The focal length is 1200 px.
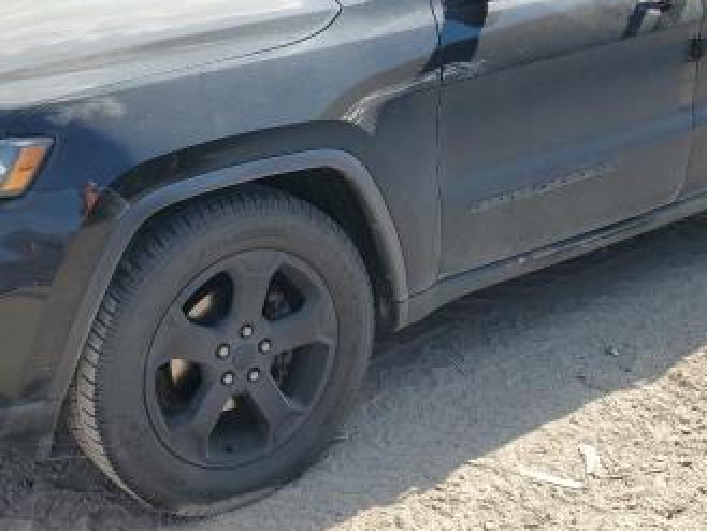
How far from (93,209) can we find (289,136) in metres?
0.56

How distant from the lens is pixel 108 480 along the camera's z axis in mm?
3301

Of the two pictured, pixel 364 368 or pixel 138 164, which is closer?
pixel 138 164

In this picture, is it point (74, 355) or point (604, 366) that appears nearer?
point (74, 355)

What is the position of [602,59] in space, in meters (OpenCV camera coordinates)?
(0.78, -0.64, 3.69)

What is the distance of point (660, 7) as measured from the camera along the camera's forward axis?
151 inches

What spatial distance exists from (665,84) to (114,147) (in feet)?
6.59

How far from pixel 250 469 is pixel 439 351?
1.10 m

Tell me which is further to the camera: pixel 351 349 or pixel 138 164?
pixel 351 349

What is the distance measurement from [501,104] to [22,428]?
160 centimetres

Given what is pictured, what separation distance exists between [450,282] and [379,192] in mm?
464

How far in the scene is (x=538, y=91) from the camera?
353 centimetres

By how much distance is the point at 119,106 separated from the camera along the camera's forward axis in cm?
275

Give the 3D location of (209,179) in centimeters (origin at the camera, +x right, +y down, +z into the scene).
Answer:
(-34, -21, 286)

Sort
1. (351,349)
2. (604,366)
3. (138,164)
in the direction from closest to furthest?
(138,164), (351,349), (604,366)

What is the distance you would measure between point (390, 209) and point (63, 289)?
0.95 meters

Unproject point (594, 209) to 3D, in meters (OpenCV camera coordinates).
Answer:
(0.77, -0.18, 3.85)

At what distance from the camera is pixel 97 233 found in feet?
8.87

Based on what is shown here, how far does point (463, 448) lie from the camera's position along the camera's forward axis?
350 cm

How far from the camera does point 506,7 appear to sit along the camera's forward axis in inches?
135

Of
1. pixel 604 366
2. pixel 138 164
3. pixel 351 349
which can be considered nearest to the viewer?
pixel 138 164

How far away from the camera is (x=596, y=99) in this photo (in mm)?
3708

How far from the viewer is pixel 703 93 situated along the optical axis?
160 inches
